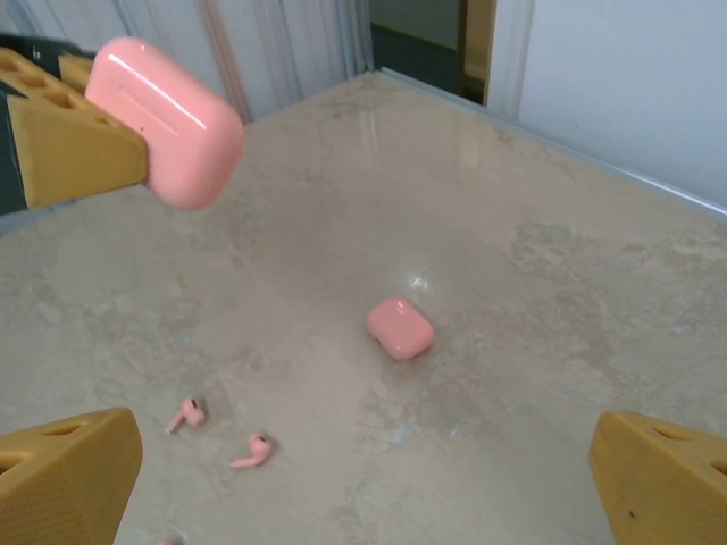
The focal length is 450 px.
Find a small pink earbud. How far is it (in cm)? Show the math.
Pixel: (261, 445)
Opposite edges: (244, 467), (266, 437)
Size in pixels = sqrt((266 - 244)^2 + (467 - 437)^2) = 37 px
True size: about 2.7 cm
Depth = focal length * true size / size in pixels = 450 * 2.7 / 37 = 32.8 cm
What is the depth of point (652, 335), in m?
0.375
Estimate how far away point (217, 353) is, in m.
0.414
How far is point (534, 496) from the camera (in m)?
0.301
